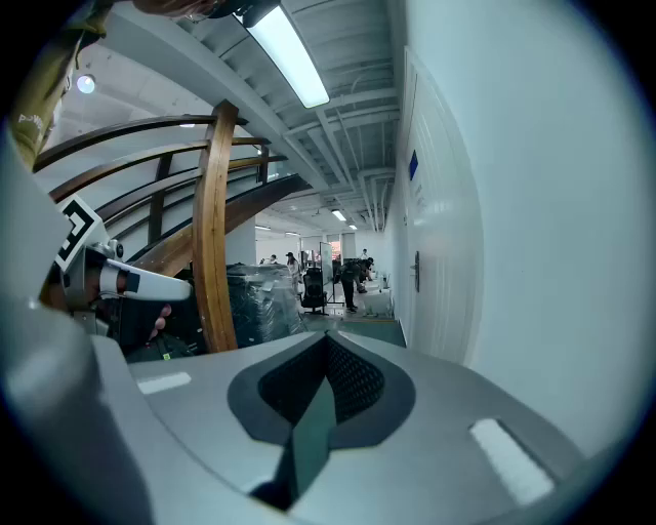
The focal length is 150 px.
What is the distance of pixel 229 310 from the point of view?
0.808 m

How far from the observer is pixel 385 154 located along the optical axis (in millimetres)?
1727

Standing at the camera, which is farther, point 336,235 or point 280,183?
point 336,235

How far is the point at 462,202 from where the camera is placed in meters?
0.436

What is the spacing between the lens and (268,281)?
134.9 cm

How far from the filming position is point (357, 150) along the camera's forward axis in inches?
65.84

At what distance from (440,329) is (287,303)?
4.445 feet

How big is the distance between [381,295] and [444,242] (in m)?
2.838

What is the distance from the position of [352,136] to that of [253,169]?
2595mm

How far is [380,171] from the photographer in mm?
1843

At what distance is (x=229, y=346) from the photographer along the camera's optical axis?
0.766m

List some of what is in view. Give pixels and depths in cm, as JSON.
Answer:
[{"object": "handle", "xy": [417, 272], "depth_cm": 118.0}]

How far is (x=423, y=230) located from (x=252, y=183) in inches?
137.04

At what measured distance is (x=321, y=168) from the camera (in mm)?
2281

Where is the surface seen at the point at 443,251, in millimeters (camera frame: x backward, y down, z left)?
(-665, -43, -557)

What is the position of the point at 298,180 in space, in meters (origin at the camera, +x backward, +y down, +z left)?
(-2.046, -1.127, 0.438)

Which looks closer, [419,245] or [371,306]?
[419,245]

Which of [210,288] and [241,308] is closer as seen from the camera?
[210,288]
